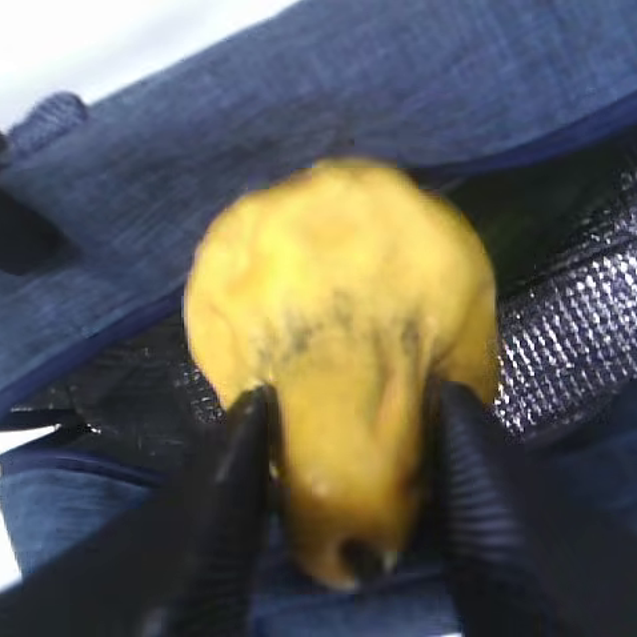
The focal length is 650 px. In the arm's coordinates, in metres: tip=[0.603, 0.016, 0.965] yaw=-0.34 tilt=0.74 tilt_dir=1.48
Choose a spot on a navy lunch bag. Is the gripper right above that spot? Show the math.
Navy lunch bag: at (396, 76)
Where the gripper would land: (351, 430)
Gap right in the picture ≈ 0.013 m
Gap up in the picture ≈ 0.059 m
Picture right, in the arm's axes = (cos(yaw), sin(yaw)) = (cos(-0.34), sin(-0.34)) = (0.943, -0.333)
Picture up, in the arm's axes = (-sin(yaw), cos(yaw)) = (0.333, 0.943)
Move = gap right × picture right + gap up × picture up = 0.013 × (0.943, -0.333) + 0.059 × (0.333, 0.943) = (0.032, 0.051) m
Goal = tip + move = (0.603, 0.016) + (0.032, 0.051) = (0.635, 0.067) m
Distance to move = √(0.032² + 0.051²) = 0.060 m
Lined up (within 0.02 m)? 0.060 ≥ 0.02, so no
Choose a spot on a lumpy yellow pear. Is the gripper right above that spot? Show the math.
Lumpy yellow pear: at (328, 289)
Where the gripper would land: (351, 430)
Gap right in the picture ≈ 0.001 m
Gap up in the picture ≈ 0.021 m
Picture right, in the arm's axes = (cos(yaw), sin(yaw)) = (cos(-0.34), sin(-0.34)) = (0.943, -0.333)
Picture up, in the arm's axes = (-sin(yaw), cos(yaw)) = (0.333, 0.943)
Move = gap right × picture right + gap up × picture up = 0.001 × (0.943, -0.333) + 0.021 × (0.333, 0.943) = (0.008, 0.019) m
Goal = tip + move = (0.603, 0.016) + (0.008, 0.019) = (0.611, 0.035) m
Distance to move = √(0.008² + 0.019²) = 0.021 m
Lined up (within 0.02 m)? 0.021 ≥ 0.02, so no
